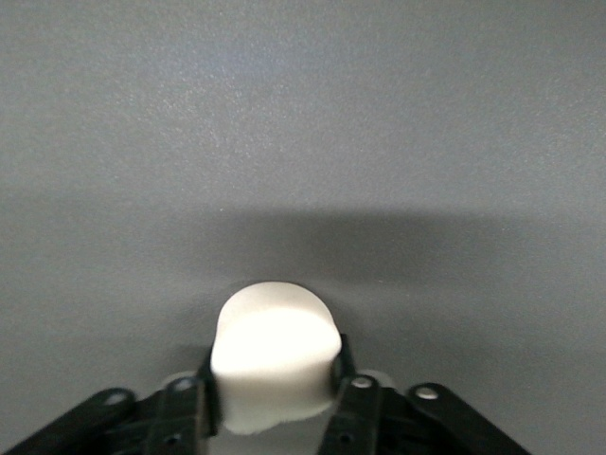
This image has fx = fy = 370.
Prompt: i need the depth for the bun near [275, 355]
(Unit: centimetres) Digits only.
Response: 12.3

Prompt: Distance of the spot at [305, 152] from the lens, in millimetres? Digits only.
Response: 150

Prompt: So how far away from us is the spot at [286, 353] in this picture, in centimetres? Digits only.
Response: 12.4

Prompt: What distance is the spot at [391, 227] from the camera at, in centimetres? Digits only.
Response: 15.6

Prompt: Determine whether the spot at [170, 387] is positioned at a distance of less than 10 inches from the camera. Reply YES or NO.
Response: YES

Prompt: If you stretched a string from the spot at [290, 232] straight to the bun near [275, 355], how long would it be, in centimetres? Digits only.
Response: 5.3

